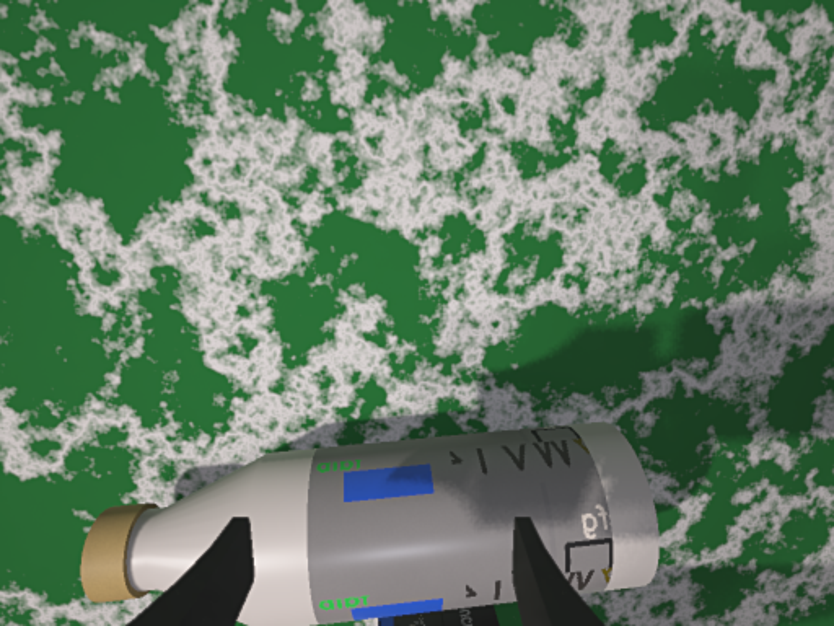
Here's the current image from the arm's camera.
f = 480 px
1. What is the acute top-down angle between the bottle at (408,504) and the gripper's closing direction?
3°
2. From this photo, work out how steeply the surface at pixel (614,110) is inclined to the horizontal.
0°
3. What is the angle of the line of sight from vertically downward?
13°
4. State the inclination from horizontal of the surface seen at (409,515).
39°
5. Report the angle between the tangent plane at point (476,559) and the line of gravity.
81°
